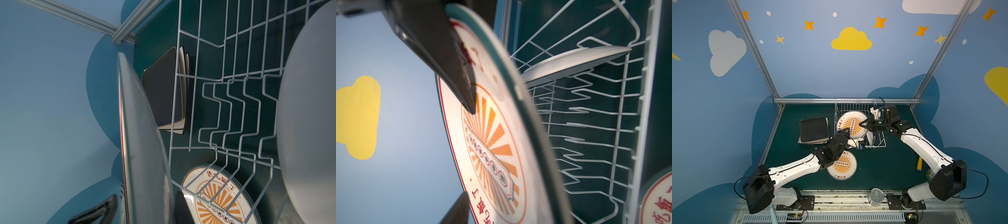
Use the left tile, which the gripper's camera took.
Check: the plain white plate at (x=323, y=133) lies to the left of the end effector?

No

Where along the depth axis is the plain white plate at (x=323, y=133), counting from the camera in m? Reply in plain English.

Somewhere near 0.093 m.

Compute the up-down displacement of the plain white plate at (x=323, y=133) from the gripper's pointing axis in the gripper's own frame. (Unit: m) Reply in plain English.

Target offset 0.037 m up.

